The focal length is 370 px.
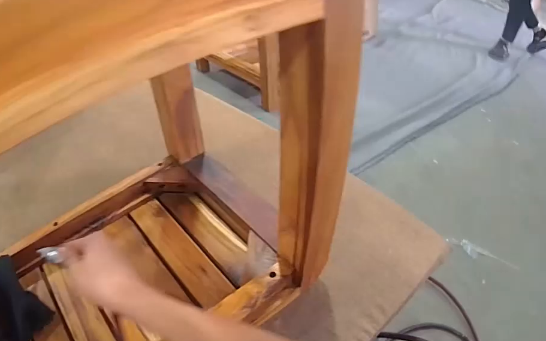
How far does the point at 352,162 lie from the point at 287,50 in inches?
36.04

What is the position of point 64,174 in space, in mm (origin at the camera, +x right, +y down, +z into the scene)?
(-386, -2, 612)

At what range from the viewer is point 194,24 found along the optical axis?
0.157m

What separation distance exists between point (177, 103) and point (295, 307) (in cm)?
30.7

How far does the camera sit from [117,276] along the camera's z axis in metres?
0.329

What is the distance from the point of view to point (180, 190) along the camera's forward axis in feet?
1.766

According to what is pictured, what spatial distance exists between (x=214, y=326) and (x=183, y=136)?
1.023 ft

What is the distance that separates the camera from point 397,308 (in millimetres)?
425

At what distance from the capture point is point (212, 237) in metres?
0.481

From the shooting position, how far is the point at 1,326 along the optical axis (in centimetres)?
32.7

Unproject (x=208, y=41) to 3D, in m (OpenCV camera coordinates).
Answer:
(-0.028, -0.061, 0.164)

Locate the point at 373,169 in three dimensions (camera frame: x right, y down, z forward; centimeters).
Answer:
(32.2, -0.9, 115.5)

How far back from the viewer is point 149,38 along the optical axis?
14.5cm

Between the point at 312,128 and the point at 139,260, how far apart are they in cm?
30.4

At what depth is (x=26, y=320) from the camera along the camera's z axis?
34.2cm

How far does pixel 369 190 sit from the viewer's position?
57.7 centimetres
